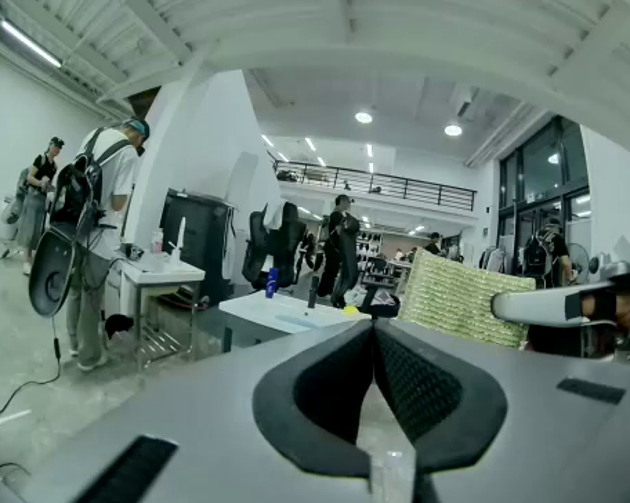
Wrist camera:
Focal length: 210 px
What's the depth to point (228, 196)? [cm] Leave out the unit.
290.2
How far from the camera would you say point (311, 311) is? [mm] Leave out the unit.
1195
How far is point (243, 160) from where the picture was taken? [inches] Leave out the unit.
115.7
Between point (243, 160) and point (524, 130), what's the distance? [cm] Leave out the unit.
602.1
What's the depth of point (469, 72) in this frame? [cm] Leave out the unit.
94.7
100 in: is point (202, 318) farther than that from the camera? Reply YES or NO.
NO.
